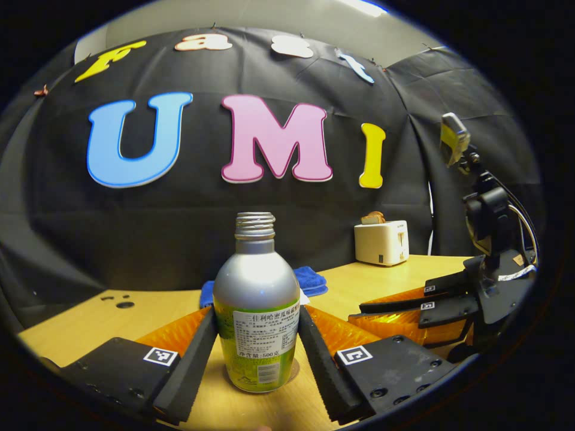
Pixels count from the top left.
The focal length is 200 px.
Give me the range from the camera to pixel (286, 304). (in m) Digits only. 0.103
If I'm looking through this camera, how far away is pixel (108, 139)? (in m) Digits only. 0.304
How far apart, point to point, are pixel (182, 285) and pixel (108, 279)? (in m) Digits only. 0.237
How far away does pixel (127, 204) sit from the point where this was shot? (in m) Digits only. 0.357
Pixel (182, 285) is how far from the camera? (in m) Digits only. 0.444
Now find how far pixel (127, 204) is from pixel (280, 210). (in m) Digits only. 0.437
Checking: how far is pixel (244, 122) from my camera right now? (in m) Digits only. 0.484
